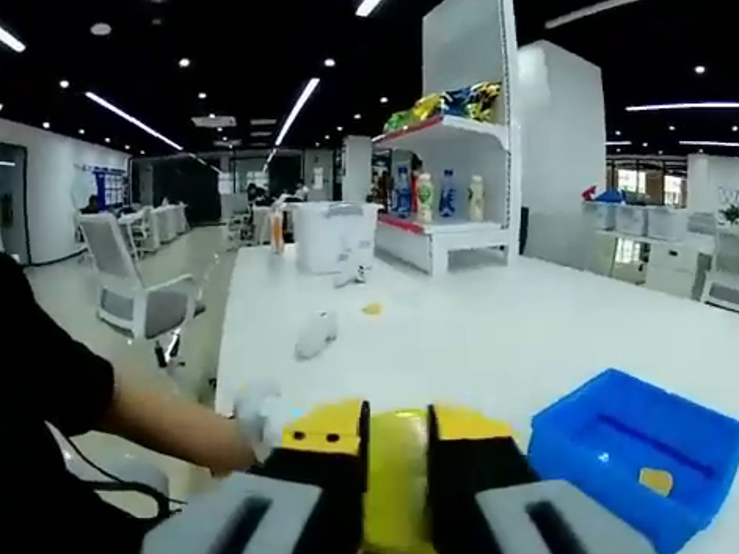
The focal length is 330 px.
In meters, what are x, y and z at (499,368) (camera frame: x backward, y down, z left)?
(-0.517, 0.159, -0.217)

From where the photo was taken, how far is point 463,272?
113.0cm

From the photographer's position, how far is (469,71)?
1206mm

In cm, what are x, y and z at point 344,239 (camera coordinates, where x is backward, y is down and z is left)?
(-112.6, -12.8, 8.6)

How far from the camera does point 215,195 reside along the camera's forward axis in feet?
21.300

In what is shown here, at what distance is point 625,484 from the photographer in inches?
6.72

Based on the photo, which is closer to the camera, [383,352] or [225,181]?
[383,352]

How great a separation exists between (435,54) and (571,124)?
6.313 feet

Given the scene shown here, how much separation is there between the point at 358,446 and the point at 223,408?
43.2 cm

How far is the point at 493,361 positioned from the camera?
541 mm

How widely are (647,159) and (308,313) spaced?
7.413 m

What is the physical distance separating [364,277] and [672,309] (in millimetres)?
949

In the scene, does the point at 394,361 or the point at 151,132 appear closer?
the point at 394,361

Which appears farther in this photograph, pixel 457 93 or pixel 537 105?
pixel 537 105

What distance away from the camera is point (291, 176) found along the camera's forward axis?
6372 millimetres

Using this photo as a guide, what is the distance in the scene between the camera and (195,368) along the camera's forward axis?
1.831m

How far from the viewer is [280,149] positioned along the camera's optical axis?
6162mm
